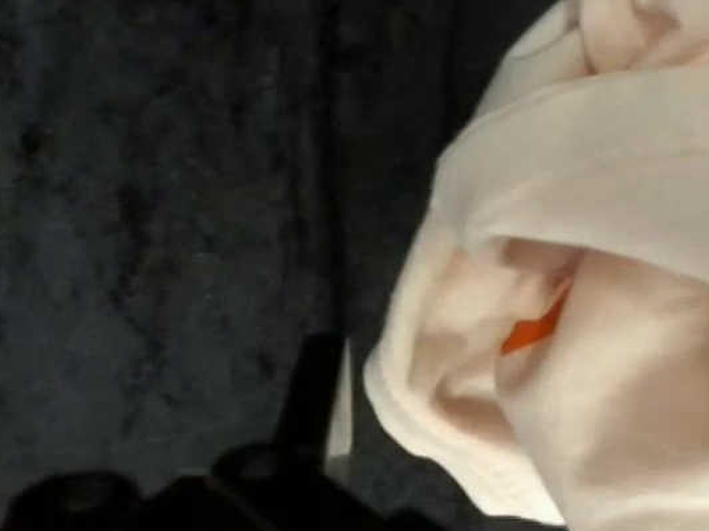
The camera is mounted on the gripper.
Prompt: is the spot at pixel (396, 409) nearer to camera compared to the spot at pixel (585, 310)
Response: No

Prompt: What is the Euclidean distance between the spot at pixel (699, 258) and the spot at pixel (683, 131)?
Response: 2.2cm

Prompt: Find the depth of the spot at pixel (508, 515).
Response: 28.2cm

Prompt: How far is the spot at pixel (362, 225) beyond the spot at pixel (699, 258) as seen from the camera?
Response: 9.1cm

